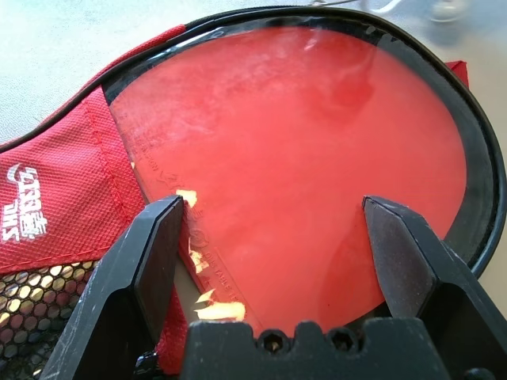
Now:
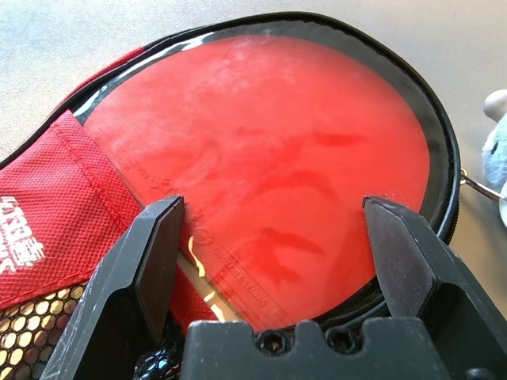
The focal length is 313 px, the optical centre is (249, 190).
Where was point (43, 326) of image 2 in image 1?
[31, 297]
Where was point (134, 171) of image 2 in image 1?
[145, 161]
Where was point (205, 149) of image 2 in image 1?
[221, 147]
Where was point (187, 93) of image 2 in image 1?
[216, 83]
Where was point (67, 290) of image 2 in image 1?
[59, 268]
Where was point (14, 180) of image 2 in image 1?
[39, 154]
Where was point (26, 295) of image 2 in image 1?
[23, 265]
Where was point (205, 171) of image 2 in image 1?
[216, 170]
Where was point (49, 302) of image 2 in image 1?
[41, 275]
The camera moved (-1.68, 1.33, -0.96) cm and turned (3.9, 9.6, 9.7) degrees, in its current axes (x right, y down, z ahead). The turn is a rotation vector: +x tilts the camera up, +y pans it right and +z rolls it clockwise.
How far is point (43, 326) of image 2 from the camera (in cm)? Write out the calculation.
Match in image 1: (31, 297)
Lens distortion: small
Corrected for the turn = (31, 297) rotated by (-3.9, -9.6, -9.7) degrees = (-39, 386)
Disparity in x = -39 - 43 = -82 px
Pixels from centre = -39 - 249 = -288 px
Depth = (focal length * move right - pixels from centre * move ahead) / disparity = (313 * (-1.68) - (-288) * (-0.96)) / (-82) = (-525.84 - 276.48) / (-82) = -802.32 / (-82) = 9.8 cm
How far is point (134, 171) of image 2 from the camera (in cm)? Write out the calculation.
Match in image 1: (145, 161)
Lens distortion: small
Corrected for the turn = (145, 161) rotated by (-3.9, -9.6, -9.7) degrees = (81, 205)
Disparity in x = 81 - 134 = -53 px
Pixels from centre = 81 - 249 = -168 px
Depth = (focal length * move right - pixels from centre * move ahead) / disparity = (313 * (-1.68) - (-168) * (-0.96)) / (-53) = (-525.84 - 161.28) / (-53) = -687.12 / (-53) = 13.0 cm
